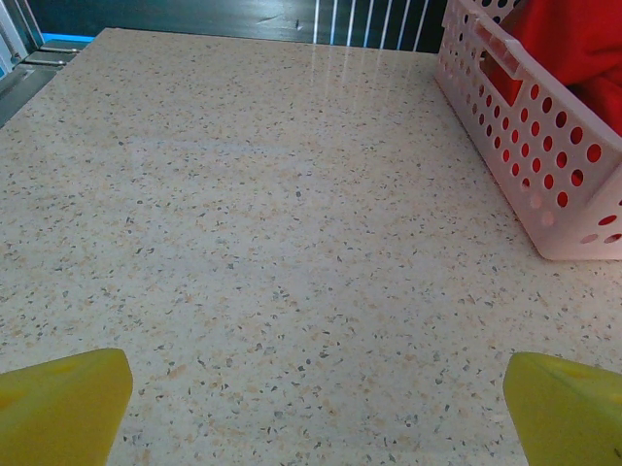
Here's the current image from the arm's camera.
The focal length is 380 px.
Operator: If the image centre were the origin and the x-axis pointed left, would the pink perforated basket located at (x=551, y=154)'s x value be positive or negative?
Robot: negative
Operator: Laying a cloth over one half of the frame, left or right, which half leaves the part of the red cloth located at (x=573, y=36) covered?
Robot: right
